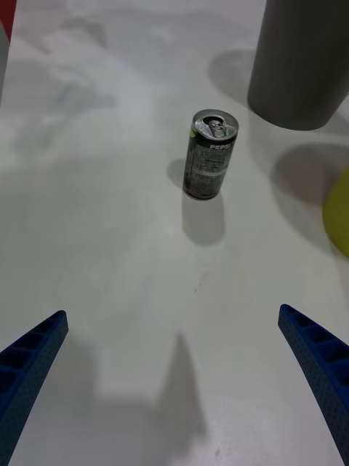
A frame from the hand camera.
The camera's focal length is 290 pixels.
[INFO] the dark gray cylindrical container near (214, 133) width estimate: 48 mm.
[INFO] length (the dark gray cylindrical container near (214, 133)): 109 mm.
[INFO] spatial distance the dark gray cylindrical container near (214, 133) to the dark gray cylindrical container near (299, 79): 219 mm.
